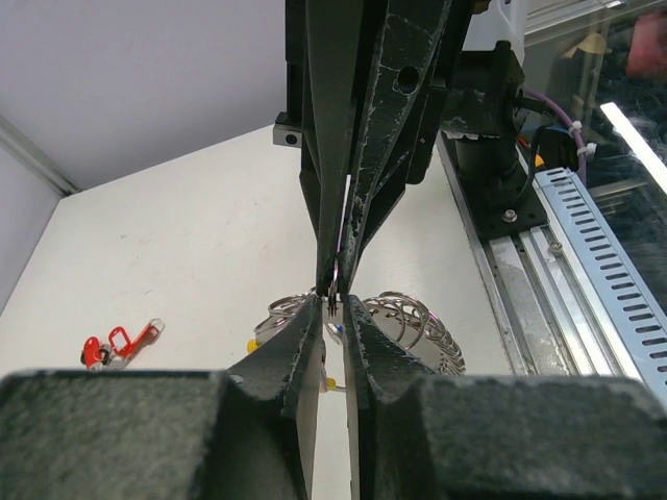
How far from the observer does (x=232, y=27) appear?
0.63 meters

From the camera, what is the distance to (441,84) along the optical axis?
172 mm

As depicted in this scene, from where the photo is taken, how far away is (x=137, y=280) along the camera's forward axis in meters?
0.57

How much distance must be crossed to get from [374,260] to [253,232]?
0.18m

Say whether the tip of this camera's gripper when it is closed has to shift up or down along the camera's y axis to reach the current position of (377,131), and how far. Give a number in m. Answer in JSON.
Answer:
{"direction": "up", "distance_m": 0.060}

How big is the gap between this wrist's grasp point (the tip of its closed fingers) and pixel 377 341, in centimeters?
5.1

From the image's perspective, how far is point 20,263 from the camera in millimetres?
710

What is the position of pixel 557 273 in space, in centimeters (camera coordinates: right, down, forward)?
(20.8, 1.8, 37.9)

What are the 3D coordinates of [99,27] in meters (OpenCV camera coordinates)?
(-0.357, -0.345, 0.614)

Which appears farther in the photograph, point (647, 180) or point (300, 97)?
point (647, 180)

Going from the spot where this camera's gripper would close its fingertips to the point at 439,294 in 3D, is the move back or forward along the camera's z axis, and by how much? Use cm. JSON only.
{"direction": "forward", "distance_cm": 25.5}

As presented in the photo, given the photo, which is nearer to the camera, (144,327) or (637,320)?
(637,320)

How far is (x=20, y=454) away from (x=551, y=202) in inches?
18.66

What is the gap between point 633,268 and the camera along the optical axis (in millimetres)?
359

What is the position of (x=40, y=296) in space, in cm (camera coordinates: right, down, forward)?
(-45.7, 6.6, 62.8)

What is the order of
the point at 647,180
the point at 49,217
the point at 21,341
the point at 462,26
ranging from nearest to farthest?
the point at 462,26 < the point at 647,180 < the point at 21,341 < the point at 49,217

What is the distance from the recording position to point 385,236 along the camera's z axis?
470mm

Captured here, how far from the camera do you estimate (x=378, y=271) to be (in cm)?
44.4

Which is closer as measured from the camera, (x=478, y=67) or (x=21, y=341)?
(x=478, y=67)

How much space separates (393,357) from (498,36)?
0.37 meters

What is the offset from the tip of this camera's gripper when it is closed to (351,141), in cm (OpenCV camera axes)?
(0.6, -5.7, -0.7)

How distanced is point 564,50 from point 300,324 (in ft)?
2.31

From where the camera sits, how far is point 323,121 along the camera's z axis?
0.464 ft

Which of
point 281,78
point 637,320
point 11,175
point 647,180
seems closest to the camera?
point 637,320

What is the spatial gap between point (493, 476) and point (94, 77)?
0.82 m

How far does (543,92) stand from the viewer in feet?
2.10

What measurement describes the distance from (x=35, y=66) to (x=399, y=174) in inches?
29.28
